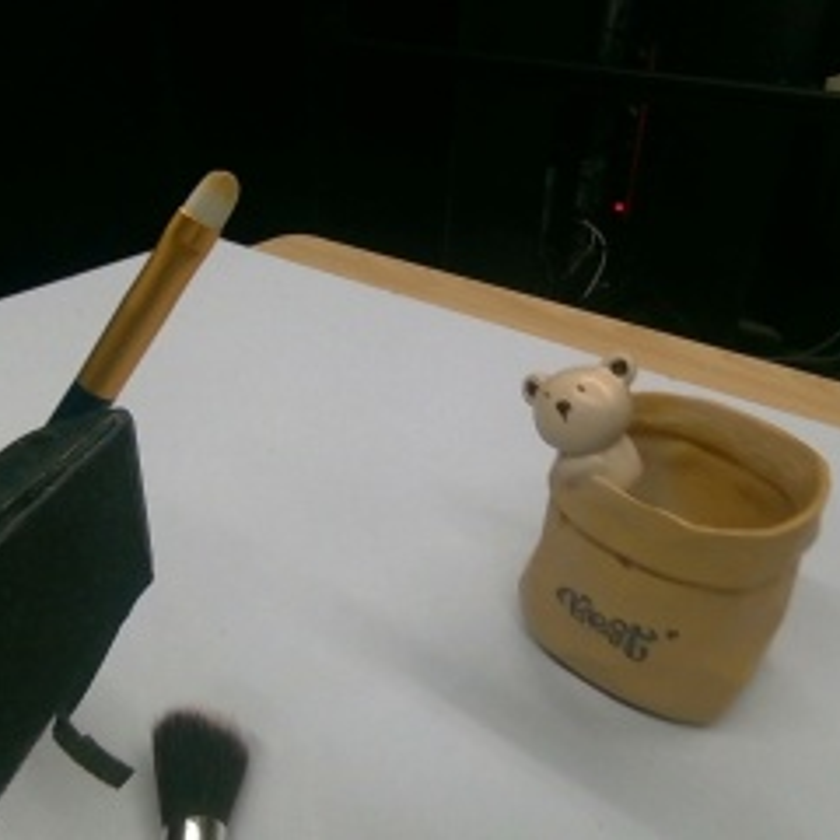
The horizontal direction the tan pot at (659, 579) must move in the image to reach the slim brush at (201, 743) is left.
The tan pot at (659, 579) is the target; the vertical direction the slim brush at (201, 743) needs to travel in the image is up.
